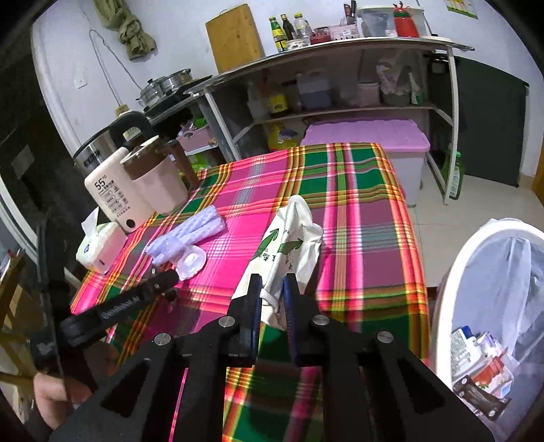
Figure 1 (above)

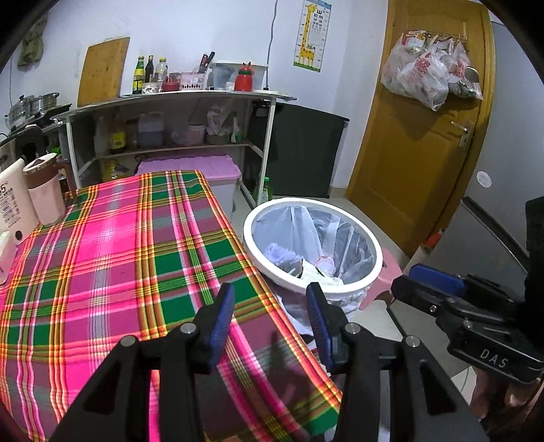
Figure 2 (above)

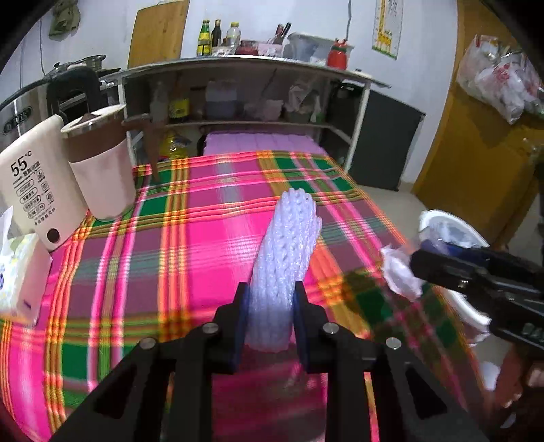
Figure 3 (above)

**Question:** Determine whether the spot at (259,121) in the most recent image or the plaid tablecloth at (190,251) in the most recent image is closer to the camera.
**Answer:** plaid tablecloth at (190,251) in the most recent image

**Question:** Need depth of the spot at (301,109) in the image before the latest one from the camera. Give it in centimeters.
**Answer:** 118.3

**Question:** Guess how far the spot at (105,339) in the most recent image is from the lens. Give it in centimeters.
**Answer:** 11.8

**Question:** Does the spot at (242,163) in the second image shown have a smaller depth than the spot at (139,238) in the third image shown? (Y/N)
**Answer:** N

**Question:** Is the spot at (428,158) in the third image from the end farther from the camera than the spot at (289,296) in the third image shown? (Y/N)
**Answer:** Y

